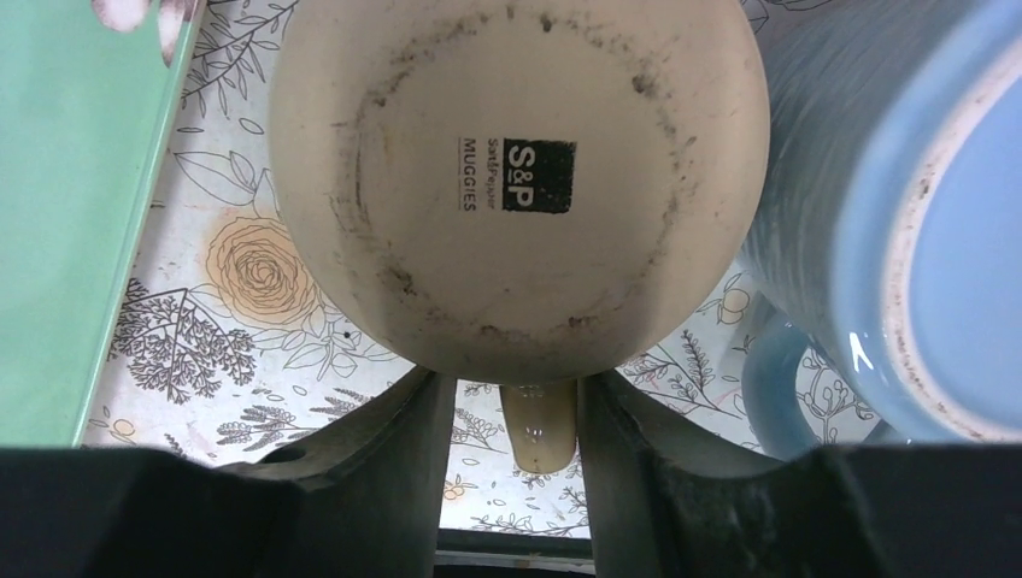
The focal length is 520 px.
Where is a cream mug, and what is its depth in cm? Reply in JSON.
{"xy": [520, 141], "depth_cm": 7.9}
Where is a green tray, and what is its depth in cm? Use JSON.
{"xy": [90, 89], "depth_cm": 15.0}
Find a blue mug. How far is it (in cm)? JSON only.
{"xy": [881, 252], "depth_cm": 8.6}
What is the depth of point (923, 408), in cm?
9.7
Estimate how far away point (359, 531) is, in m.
0.063
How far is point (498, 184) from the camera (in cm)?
8.1
